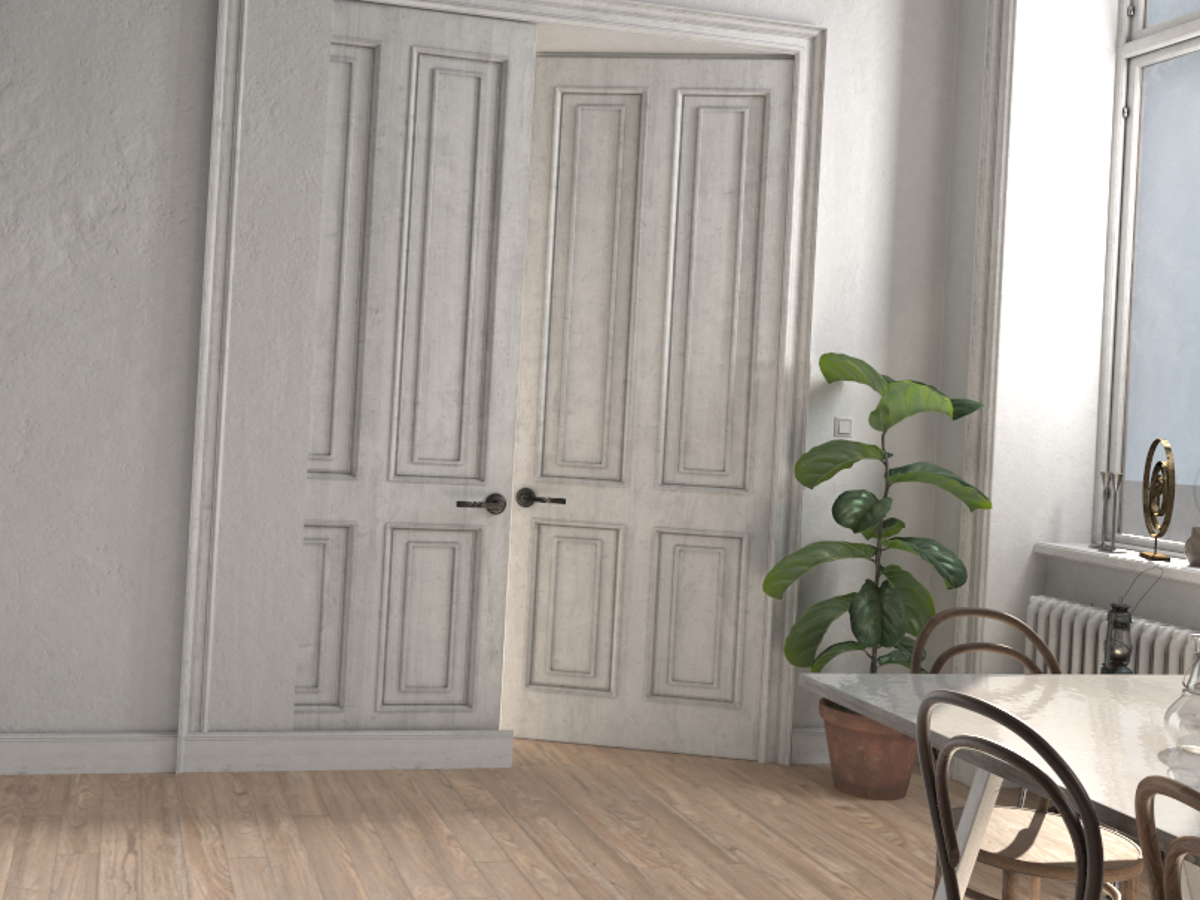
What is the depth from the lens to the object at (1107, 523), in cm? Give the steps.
Edge pixels: (1112, 472), (1102, 551)
Actual span across the view ≈ 30.1 cm
Apparent span = √((1112 − 1102)² + (551 − 472)²) = 80 px
Focal length ≈ 1320 px
Distance from the camera = focal length × actual span / apparent span = 1320 × 30.1 / 80 = 496.6 cm
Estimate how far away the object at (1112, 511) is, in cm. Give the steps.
Edge pixels: (1113, 472), (1109, 552)
Actual span across the view ≈ 29.7 cm
Apparent span = √((1113 − 1109)² + (552 − 472)²) = 80 px
Distance from the camera = focal length × actual span / apparent span = 1320 × 29.7 / 80 = 490.1 cm
